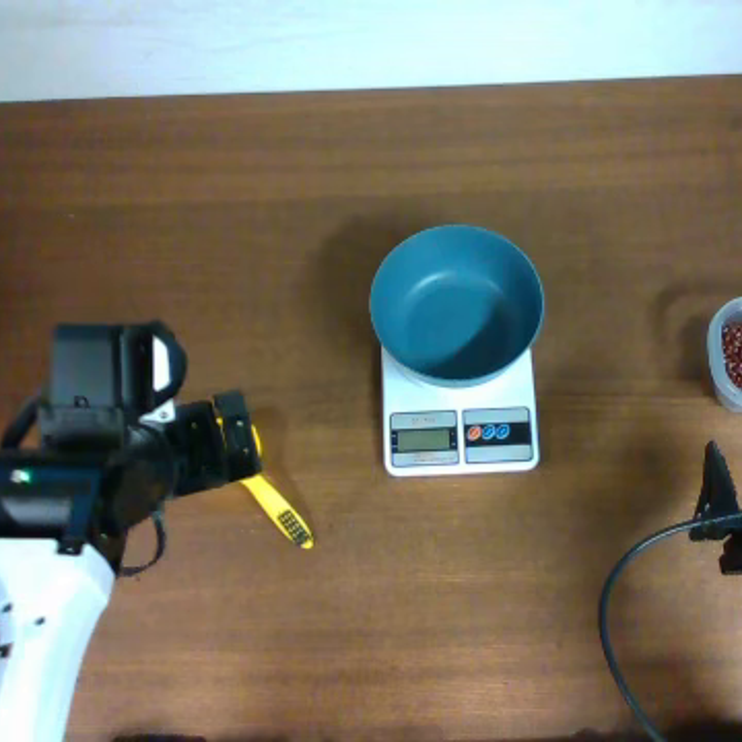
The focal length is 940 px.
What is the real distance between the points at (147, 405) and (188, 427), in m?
0.090
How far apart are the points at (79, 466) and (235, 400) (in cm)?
20.7
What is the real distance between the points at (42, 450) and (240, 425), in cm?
19.6
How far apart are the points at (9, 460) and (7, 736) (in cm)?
14.6
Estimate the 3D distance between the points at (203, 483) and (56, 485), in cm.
18.7
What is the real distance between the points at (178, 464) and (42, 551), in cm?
18.2
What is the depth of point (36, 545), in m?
0.479
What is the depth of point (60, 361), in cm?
55.3
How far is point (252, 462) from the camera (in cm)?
69.9
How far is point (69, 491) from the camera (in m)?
0.495
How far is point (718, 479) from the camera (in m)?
0.727
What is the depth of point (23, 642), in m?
0.454
